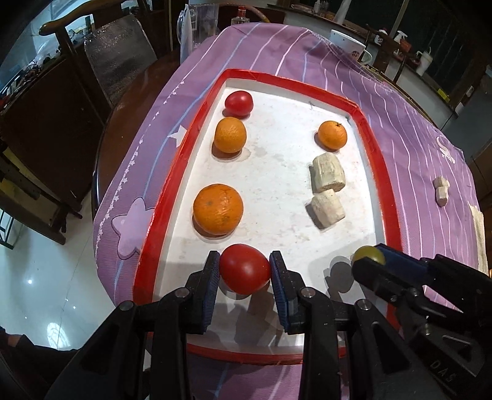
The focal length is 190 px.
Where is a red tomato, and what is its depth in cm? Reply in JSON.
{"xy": [243, 267], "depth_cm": 10.6}
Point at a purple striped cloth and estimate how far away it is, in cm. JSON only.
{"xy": [173, 110], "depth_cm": 20.1}
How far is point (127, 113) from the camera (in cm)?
23.7
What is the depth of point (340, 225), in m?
0.160
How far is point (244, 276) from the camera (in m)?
0.105
